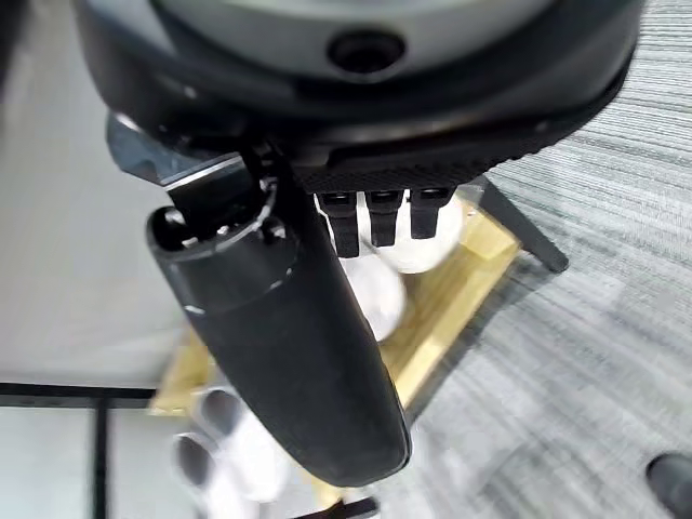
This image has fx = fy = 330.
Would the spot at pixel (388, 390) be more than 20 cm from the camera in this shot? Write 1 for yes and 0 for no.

0

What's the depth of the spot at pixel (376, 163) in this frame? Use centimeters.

Approximately 6.0 cm.

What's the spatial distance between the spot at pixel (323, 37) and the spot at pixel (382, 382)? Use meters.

It's about 0.070 m.

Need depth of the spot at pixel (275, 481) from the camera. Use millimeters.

The depth is 342 mm.

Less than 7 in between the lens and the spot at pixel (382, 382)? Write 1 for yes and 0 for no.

1

